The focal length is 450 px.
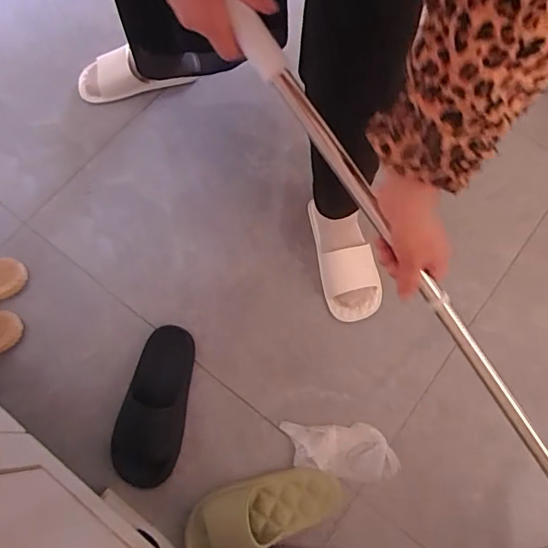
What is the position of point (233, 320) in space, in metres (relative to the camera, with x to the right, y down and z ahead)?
(-0.076, 0.087, 0.831)

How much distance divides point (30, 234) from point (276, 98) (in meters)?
0.593

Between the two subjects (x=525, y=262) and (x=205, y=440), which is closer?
(x=205, y=440)

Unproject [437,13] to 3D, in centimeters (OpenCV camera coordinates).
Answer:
(11.5, -18.3, 33.2)

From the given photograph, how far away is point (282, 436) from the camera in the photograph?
765 millimetres

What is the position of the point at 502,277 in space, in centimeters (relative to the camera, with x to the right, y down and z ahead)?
(44.8, 0.8, 89.0)

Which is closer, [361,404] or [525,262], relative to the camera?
[361,404]

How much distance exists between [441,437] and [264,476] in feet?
1.015

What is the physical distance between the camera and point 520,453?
72.4cm

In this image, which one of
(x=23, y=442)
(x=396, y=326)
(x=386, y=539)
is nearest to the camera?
(x=23, y=442)

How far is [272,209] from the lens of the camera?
3.049 feet

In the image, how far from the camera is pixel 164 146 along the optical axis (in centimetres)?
97.7

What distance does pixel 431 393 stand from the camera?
783mm

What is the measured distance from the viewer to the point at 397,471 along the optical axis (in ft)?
2.446

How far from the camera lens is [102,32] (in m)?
1.144

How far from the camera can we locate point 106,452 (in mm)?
742

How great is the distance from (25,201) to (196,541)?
0.740 meters

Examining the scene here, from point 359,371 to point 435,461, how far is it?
19.4 centimetres

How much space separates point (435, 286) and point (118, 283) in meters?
0.625

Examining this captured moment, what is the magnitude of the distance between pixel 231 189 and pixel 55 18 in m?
0.662

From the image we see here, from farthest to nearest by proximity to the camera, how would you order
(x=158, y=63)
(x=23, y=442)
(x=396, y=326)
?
(x=158, y=63) > (x=396, y=326) > (x=23, y=442)

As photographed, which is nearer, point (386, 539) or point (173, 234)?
point (386, 539)

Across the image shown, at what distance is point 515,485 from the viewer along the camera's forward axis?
2.355ft
